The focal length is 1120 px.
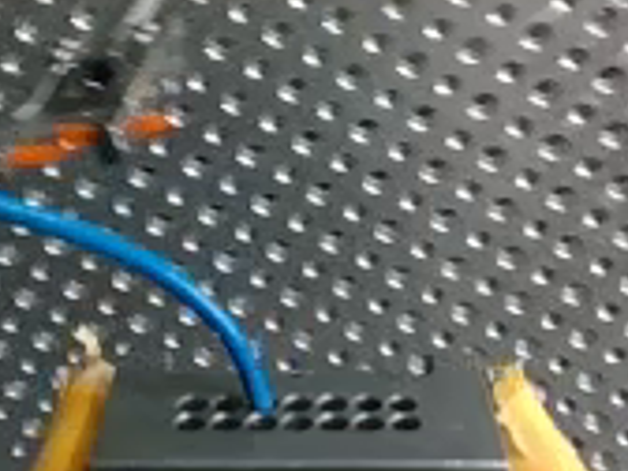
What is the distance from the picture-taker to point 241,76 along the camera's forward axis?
1.228 ft

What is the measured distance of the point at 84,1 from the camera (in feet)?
1.197

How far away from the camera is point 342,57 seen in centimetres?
37.0

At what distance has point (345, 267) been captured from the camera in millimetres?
409

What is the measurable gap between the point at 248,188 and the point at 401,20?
0.080 meters

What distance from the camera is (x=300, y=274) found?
411 mm

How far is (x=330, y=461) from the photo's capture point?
0.357ft

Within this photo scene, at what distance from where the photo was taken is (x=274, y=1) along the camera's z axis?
14.23 inches

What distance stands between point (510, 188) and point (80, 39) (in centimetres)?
15.4

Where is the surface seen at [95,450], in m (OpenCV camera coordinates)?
(-0.022, 0.022, 0.112)

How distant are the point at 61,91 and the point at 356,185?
16.3 cm

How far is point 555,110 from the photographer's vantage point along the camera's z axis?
14.75 inches

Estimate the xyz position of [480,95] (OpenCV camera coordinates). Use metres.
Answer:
(0.055, -0.047, 0.377)

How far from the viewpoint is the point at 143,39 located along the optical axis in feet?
0.806

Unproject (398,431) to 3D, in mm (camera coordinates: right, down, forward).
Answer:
(8, 20, 114)
